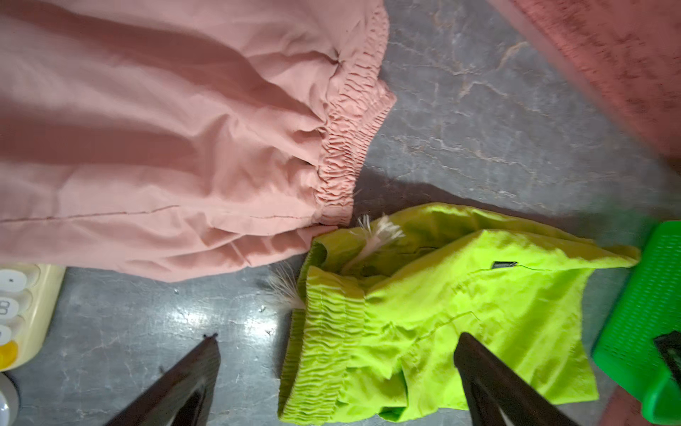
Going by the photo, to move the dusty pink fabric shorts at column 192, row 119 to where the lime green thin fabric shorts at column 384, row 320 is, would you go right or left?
right
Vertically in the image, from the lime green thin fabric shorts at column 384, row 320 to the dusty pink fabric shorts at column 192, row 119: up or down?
up
